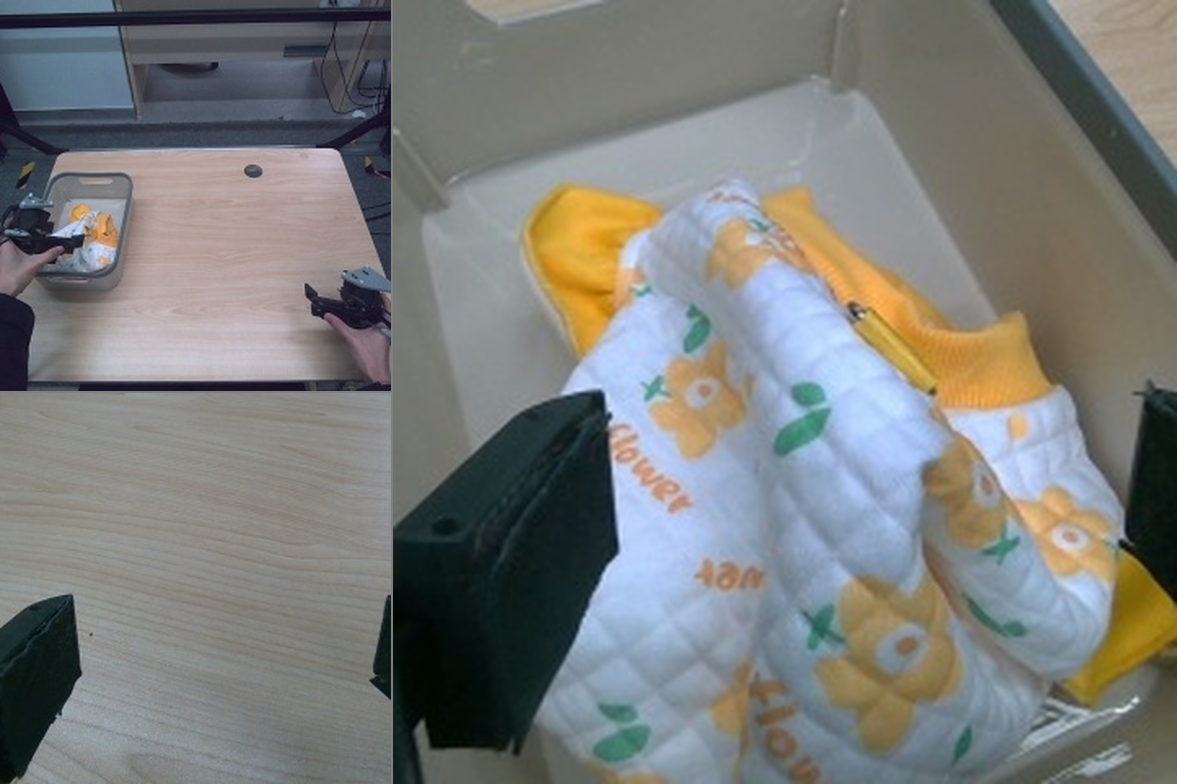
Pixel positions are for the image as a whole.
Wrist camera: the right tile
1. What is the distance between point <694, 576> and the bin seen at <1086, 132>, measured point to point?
14.1 cm.
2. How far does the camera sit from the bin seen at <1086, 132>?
17.3 cm.
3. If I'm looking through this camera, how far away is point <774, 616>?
12.0 cm.
